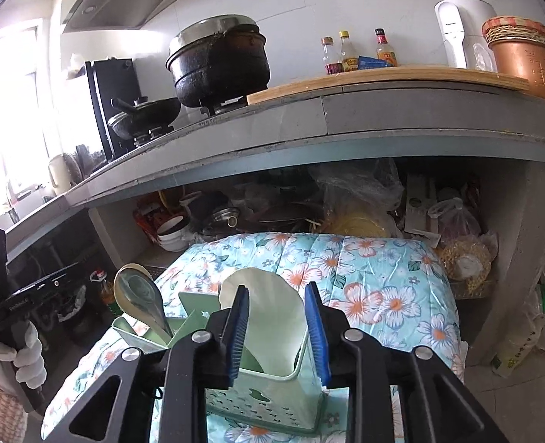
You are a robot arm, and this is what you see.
Question: the pale green utensil caddy seen at x=277, y=396 vs the white spoon seen at x=138, y=288, which is further away
Answer: the white spoon

Question: Determine the distance from the white spoon seen at x=138, y=288 to the surface at x=275, y=150. Report lengths in centimetres. Don't use digits.
Answer: twenty-nine centimetres

Question: If I'm looking through this camera, how far away is the surface at x=343, y=80? Report lengths in centimetres. Don't use digits.
Answer: twenty-seven centimetres

Question: Am I right that the surface at x=433, y=196 is closer to the camera than the surface at x=275, y=150, or not? (Y/N)
Answer: N

Question: The surface at x=102, y=108 is how far from the camera? Report lengths in centimetres. Don't use digits.
Answer: eighty-five centimetres

Question: So how far away from us is the surface at x=445, y=345 in this picture? Report lengths in centimetres. Don't use digits.
Answer: twenty centimetres

